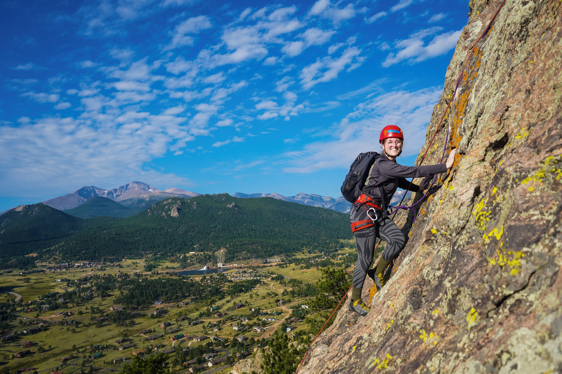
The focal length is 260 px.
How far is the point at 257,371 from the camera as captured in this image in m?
31.8

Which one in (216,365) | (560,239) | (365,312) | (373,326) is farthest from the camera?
(216,365)

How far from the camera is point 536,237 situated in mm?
2969

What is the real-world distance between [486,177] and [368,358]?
397 cm

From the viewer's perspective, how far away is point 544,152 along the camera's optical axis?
3375 mm

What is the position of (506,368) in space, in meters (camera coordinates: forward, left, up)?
(2.61, -2.25, -1.80)

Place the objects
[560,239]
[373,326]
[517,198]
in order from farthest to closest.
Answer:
[373,326]
[517,198]
[560,239]

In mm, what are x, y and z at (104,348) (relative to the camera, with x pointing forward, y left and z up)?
(77312, 52058, -47755)

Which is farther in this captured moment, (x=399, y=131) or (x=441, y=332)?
(x=399, y=131)

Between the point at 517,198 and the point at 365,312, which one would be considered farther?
the point at 365,312

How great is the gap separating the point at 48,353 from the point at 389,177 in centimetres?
10990

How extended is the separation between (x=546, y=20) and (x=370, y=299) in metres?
6.78

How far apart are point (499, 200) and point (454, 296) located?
1.53 metres

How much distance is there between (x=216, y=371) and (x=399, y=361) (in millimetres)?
64225

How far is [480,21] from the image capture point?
764 cm

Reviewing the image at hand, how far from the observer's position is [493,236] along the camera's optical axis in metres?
3.63

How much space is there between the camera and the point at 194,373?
5622cm

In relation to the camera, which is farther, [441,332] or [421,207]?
[421,207]

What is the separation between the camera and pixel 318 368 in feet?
22.8

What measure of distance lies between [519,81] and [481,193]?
1.98 meters

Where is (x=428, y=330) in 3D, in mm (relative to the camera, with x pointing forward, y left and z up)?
(4004, -2262, -2188)

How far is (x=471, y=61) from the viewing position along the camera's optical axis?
264 inches

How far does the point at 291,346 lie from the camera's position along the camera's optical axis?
2014cm
